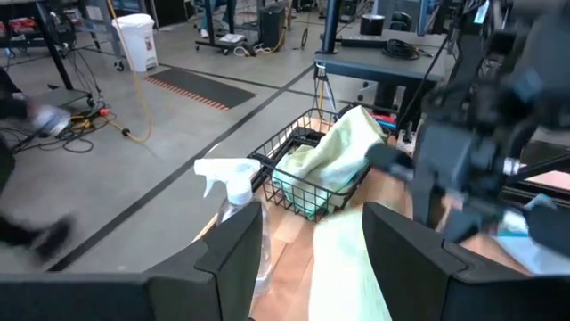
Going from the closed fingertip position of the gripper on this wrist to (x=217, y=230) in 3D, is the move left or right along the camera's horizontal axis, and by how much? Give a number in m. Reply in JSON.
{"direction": "left", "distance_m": 0.030}

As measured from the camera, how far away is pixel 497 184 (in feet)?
0.769

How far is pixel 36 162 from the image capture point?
216.4 cm

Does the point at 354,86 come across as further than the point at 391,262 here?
Yes

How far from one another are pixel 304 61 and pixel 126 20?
7.554ft

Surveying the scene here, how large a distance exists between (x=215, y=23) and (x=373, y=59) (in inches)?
174.99

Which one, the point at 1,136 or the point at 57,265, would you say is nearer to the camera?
the point at 57,265

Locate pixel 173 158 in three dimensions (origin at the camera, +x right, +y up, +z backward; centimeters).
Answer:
(-88.7, 3.9, -223.3)

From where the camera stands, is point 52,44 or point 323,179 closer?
point 323,179

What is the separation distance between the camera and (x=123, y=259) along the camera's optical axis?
150.0 centimetres

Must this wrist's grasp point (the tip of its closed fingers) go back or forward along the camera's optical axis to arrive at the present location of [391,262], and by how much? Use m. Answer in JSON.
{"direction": "back", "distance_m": 0.027}

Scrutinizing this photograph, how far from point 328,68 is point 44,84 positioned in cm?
351.6

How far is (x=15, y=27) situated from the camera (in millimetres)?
3648

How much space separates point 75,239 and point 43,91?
7.414ft

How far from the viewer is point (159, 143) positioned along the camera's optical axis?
7.892 feet

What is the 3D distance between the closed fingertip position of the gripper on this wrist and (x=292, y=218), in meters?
0.521

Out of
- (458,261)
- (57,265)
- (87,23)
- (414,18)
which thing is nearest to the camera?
(458,261)

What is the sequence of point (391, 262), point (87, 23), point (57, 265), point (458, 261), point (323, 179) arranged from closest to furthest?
point (458, 261) < point (391, 262) < point (323, 179) < point (57, 265) < point (87, 23)

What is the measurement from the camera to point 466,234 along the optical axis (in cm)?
25.5

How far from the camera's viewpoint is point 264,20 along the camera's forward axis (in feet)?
14.975

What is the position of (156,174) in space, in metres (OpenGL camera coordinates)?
(-0.949, -0.080, -2.078)

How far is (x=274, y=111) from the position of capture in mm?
2909

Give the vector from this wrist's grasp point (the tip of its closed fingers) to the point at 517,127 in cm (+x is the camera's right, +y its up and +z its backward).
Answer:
(17.5, 4.8, -12.1)

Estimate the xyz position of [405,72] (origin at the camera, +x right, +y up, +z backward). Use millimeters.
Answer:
(399, 306, -970)

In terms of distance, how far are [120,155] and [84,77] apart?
5.705 feet

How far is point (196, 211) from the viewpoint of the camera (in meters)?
1.784

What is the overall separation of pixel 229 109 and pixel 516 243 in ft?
8.838
